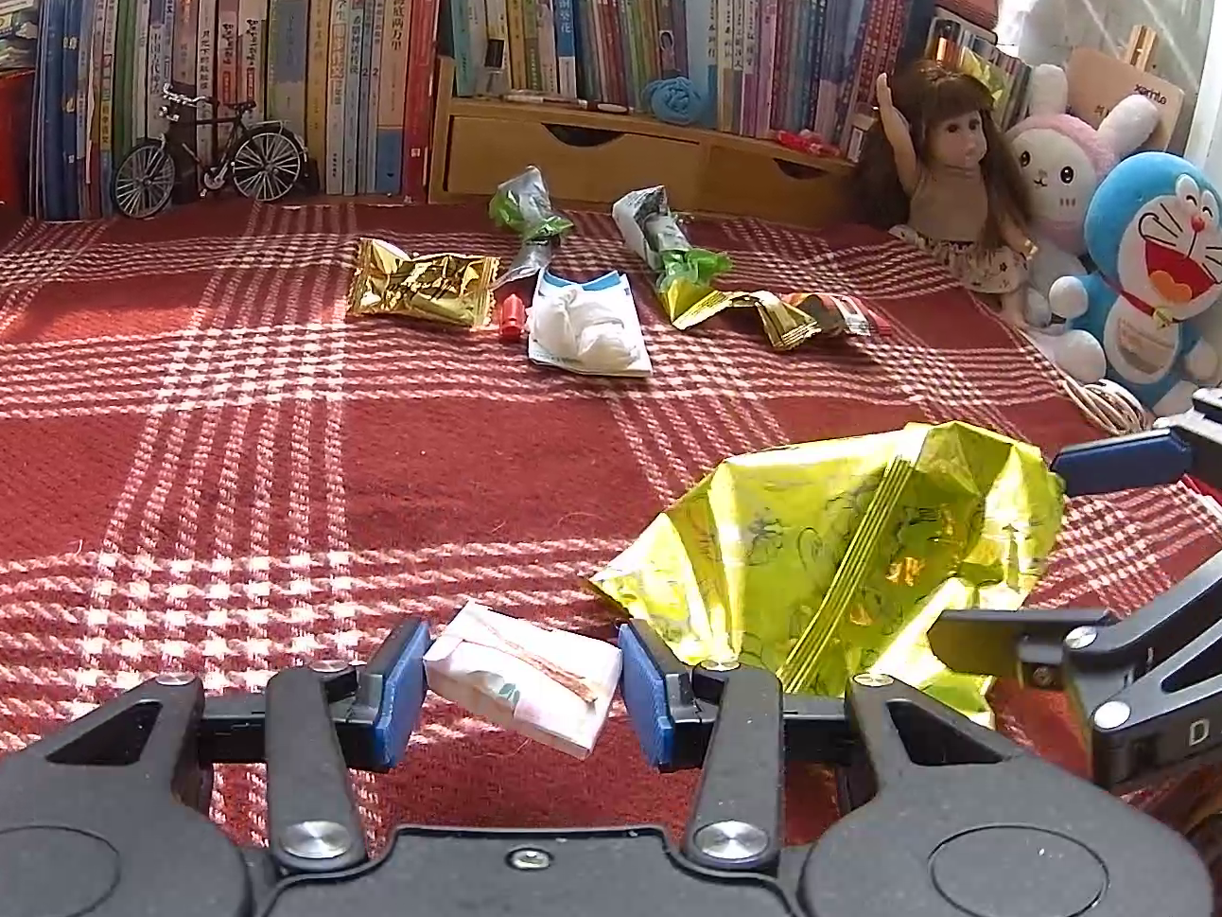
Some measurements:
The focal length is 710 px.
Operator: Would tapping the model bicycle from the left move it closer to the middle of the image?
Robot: Yes.
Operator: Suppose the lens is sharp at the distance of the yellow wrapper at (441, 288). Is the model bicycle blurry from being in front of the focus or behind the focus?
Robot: Behind the focus.
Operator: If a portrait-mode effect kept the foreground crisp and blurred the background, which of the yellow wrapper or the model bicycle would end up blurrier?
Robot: The model bicycle.
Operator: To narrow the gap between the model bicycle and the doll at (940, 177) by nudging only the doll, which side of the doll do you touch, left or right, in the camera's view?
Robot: Right.
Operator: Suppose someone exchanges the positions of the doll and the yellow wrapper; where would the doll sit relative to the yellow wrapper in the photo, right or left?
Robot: Left.
